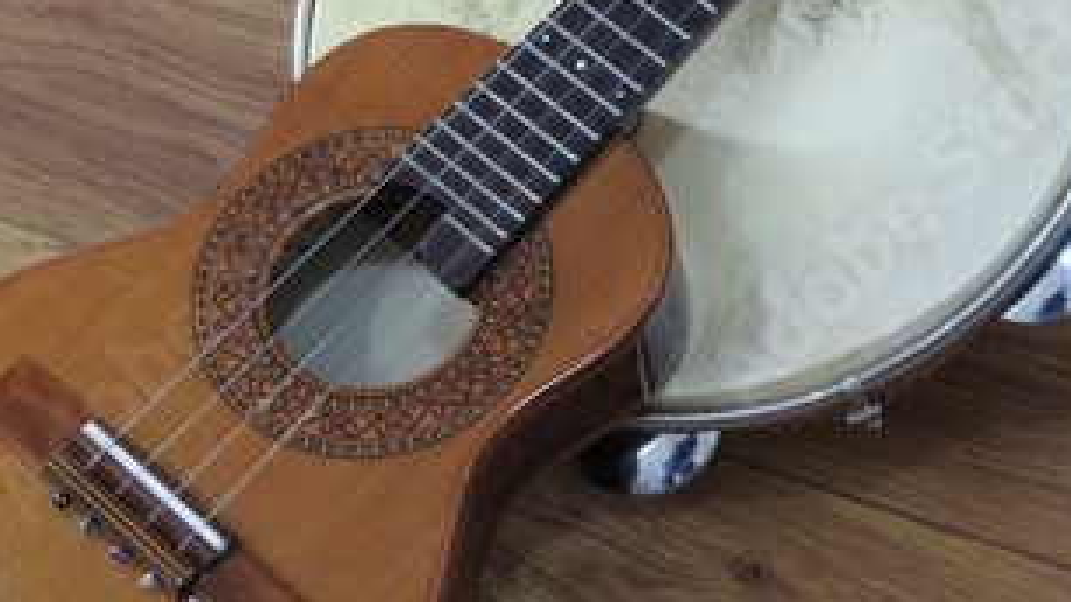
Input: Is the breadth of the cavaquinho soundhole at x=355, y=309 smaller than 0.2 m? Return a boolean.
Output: True
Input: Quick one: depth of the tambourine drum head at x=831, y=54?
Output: 111.7 cm or so.
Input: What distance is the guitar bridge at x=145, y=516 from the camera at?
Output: Around 103.5 cm.
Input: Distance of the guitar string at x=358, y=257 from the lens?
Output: Somewhere near 108.3 cm.
